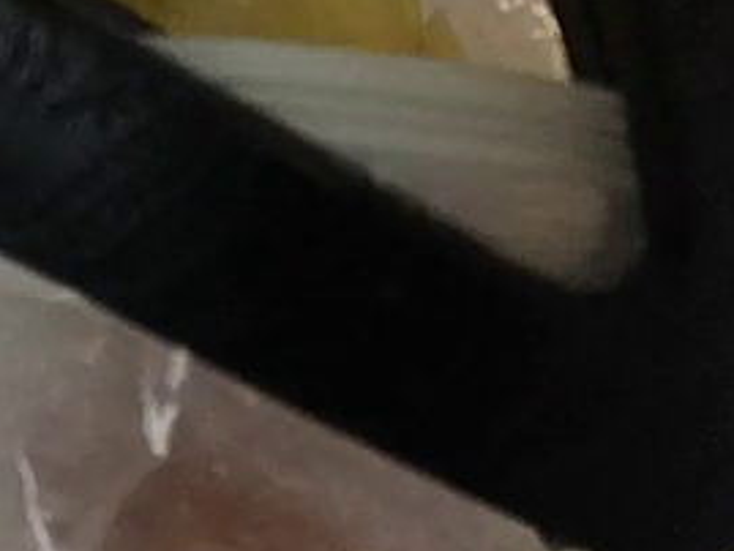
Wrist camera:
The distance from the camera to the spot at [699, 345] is 0.04 m.
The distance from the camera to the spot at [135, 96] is 0.03 m.
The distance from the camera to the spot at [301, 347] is 0.04 m.
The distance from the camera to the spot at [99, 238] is 0.04 m.
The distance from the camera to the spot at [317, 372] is 0.04 m.
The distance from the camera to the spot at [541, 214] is 0.04 m.
